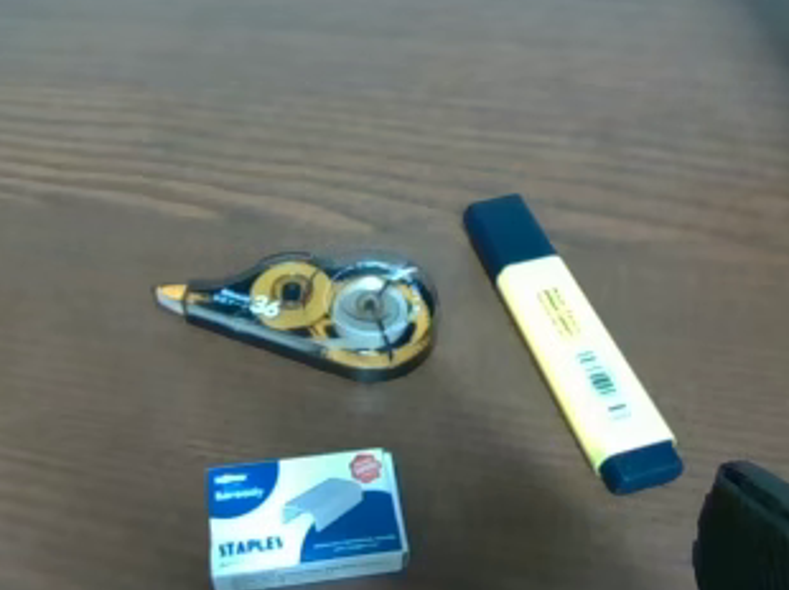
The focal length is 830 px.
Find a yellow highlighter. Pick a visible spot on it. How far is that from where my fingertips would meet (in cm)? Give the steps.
Where the fingertips would meet: pixel (305, 507), depth: about 9.5 cm
Yellow highlighter: pixel (614, 418), depth: about 24.2 cm
Ahead = object depth - fingertip depth = 24.2 - 9.5 = 14.7 cm
Right of the fingertips: about 8.9 cm
Down from the fingertips: about 2.6 cm
Distance = sqrt(ahead^2 + right^2 + down^2) = sqrt(14.7^2 + 8.9^2 + 2.6^2) = 17.4 cm
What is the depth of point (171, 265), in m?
0.313
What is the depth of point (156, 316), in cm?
29.5
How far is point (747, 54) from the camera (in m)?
0.404
